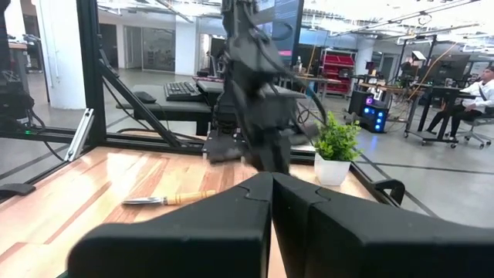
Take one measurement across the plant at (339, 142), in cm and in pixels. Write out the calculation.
Actual size ≈ 8.6 cm
Endpoints: (335, 160), (344, 124)
Apparent size = √((344 − 335)² + (160 − 124)²) = 37 px
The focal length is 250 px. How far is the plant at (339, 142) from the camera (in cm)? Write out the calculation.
Distance = focal length × actual size ÷ apparent size = 250 × 8.6 ÷ 37 = 58.1 cm
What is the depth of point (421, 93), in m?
3.788
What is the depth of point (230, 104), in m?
0.667
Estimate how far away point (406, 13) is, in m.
4.537
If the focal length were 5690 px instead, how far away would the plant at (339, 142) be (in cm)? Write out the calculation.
Distance = focal length × actual size ÷ apparent size = 5690 × 8.6 ÷ 37 = 1322.5 cm
